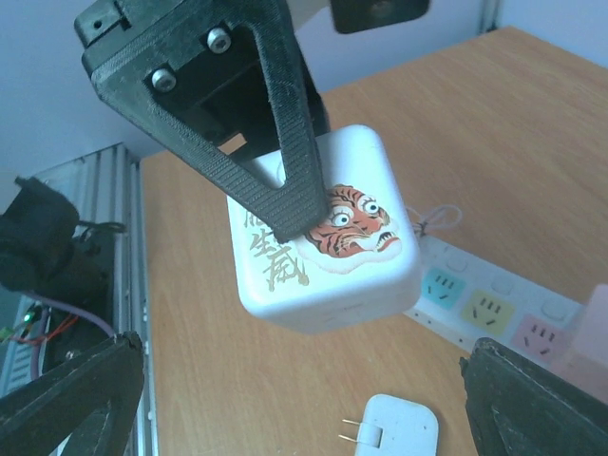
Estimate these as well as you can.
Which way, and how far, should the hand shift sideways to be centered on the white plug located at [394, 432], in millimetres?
69 mm right

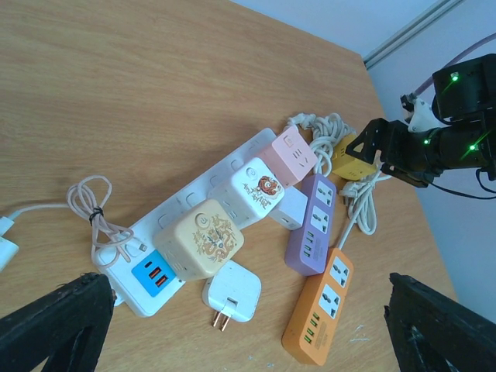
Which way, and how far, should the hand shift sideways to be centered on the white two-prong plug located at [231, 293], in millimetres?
20 mm left

